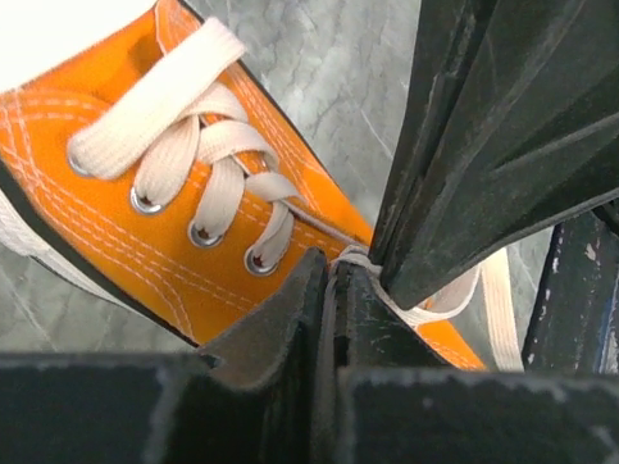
| tool tip to the shoe | 0.067 meters |
| sideways offset of the lowest eyelet at (203, 240) from fingertips | 0.035 meters left |
| depth of the lowest eyelet at (203, 240) | 0.147 meters |
